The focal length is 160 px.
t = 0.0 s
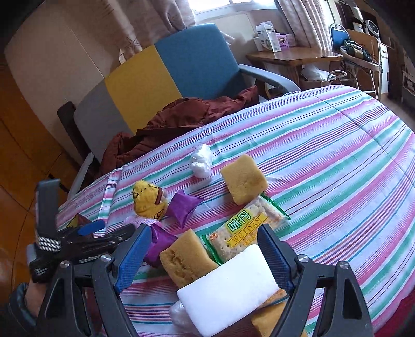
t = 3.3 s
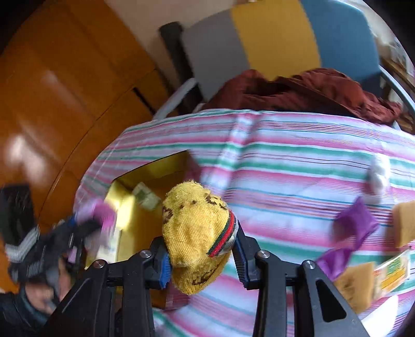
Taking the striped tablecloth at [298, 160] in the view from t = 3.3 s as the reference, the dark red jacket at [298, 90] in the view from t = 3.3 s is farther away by 10 centimeters.
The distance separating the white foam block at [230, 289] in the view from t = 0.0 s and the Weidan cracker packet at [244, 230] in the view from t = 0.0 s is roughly 8 centimeters.
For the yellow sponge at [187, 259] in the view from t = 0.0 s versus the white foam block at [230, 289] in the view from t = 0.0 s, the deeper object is the yellow sponge.
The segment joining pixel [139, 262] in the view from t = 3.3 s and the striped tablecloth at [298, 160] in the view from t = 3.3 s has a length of 28 centimeters.
